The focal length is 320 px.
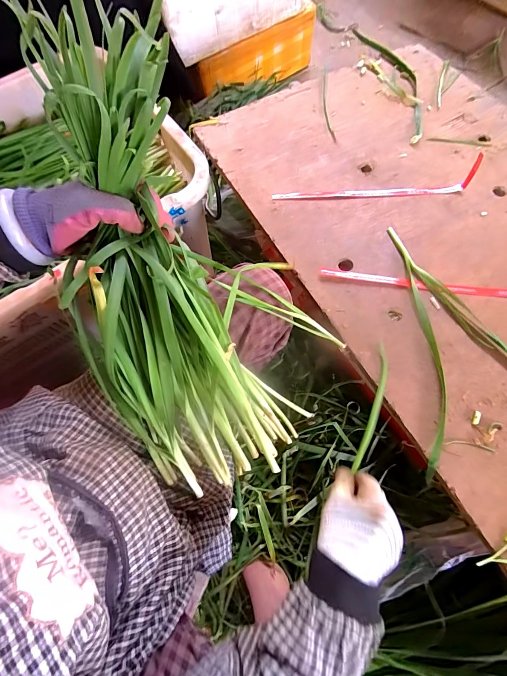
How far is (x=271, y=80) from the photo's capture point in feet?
2.86

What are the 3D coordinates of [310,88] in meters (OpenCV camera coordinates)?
(0.106, -0.460, 0.583)

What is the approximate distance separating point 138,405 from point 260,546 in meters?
0.41

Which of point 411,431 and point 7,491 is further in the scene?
point 411,431

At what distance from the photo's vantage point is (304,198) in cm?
49.5

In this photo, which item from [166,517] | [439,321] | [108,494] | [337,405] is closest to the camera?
[108,494]

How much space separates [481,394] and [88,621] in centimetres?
44.9

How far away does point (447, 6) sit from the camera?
120.6 centimetres

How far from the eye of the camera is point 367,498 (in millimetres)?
319

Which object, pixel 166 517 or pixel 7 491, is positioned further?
pixel 166 517

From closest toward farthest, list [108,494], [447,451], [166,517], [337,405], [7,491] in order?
[7,491]
[108,494]
[166,517]
[447,451]
[337,405]

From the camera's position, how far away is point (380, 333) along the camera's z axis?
0.42 meters

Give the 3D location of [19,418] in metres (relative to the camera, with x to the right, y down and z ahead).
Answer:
(-0.265, 0.091, 0.358)

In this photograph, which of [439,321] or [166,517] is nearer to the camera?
[166,517]

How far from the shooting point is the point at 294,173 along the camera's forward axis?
0.51m

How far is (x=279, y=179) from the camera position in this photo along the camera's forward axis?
50.9cm

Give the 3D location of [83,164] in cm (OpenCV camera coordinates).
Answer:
(-15.5, -15.8, 28.7)

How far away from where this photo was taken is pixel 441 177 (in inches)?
19.82

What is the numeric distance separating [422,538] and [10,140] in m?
1.03

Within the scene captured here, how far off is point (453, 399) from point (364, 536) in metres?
0.20

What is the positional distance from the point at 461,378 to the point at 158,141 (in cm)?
63.5

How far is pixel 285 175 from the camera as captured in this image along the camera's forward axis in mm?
511

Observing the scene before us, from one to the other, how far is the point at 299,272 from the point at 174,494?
12.95 inches
